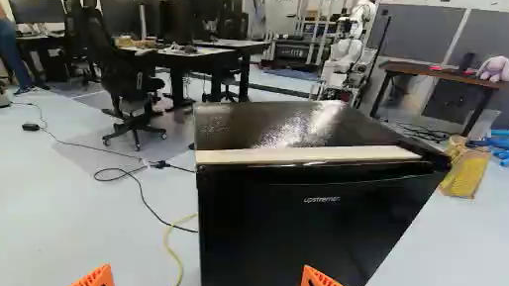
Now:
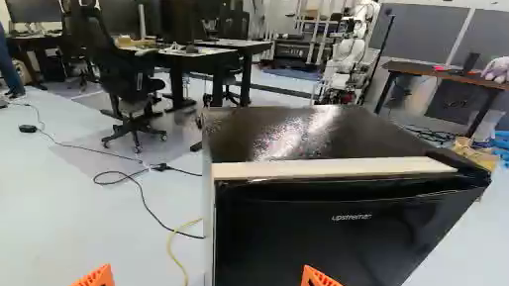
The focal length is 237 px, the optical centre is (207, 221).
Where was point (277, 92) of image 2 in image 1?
[277, 92]
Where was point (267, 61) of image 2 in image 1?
[268, 62]
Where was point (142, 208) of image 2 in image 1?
[140, 204]
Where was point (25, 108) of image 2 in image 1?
[28, 107]
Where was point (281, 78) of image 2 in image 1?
[281, 78]
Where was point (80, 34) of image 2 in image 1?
[82, 34]
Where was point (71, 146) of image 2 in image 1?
[73, 144]
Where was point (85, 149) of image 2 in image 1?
[86, 147]
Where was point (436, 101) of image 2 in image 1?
[433, 100]
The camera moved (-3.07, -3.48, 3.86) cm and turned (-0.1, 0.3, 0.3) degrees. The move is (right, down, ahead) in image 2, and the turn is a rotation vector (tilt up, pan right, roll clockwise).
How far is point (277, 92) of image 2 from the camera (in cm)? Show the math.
Same point in image 1: (277, 92)
Lens distortion: small
With the camera's turn undone = (277, 92) rotated by (0.1, -0.3, -0.3) degrees = (275, 91)
Parallax in x = 275 − 277 = -2 px, too small to triangulate
Depth ≈ 398.1 cm
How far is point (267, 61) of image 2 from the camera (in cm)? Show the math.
Same point in image 1: (268, 62)
Lens distortion: small
With the camera's turn undone = (268, 62) rotated by (0.1, -0.3, -0.3) degrees = (266, 61)
Parallax in x = 266 − 267 = -1 px, too small to triangulate
Depth ≈ 584.7 cm
